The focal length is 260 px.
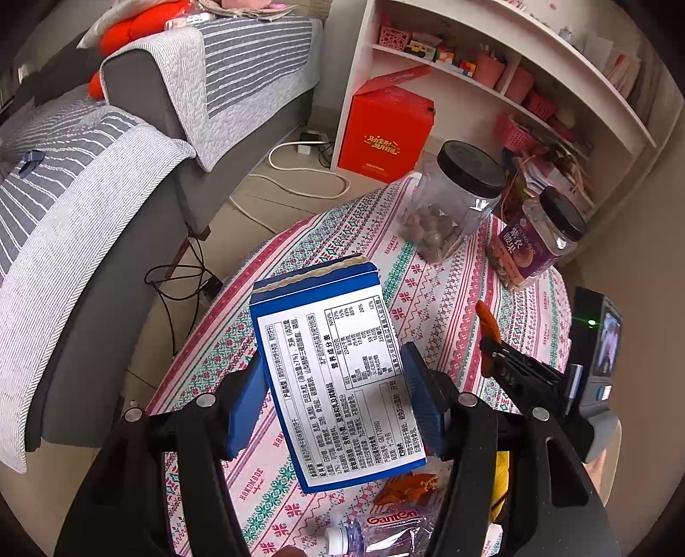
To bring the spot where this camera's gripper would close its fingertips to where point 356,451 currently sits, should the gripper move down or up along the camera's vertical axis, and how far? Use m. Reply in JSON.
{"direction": "down", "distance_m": 0.036}

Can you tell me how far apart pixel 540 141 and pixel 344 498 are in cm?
117.3

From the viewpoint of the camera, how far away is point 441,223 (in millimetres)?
322

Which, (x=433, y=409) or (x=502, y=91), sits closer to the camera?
(x=433, y=409)

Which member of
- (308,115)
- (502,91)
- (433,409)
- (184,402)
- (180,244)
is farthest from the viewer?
(308,115)

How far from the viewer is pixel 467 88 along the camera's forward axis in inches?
29.92

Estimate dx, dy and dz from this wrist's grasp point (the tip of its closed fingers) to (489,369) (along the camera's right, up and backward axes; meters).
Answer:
(0.125, -0.036, -0.051)

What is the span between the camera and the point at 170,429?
0.202ft

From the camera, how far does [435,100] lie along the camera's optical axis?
856 millimetres

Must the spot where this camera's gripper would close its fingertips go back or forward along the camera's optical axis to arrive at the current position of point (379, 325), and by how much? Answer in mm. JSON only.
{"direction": "back", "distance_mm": 18}

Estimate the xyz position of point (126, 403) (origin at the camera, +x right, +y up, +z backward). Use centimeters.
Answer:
(-45.9, -26.2, -39.2)

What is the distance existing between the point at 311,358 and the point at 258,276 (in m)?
0.23

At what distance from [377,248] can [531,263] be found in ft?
0.79

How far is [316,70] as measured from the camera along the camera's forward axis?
0.74 metres

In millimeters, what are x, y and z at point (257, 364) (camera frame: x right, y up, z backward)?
(-32, -33, -101)

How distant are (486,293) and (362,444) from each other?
0.35m

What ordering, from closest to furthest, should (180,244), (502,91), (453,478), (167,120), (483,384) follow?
(453,478) → (483,384) → (167,120) → (180,244) → (502,91)

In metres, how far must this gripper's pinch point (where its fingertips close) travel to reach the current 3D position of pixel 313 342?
0.03

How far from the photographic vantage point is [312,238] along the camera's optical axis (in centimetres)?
37.0

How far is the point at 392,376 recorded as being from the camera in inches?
4.19

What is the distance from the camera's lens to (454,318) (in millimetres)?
333

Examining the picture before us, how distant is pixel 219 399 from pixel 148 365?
54.4cm

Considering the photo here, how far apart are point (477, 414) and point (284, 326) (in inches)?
3.18

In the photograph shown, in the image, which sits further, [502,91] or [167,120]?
[502,91]

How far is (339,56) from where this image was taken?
29.38 inches

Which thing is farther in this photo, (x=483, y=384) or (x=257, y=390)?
(x=483, y=384)

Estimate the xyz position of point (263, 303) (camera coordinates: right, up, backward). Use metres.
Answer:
(-0.032, -0.008, -0.110)
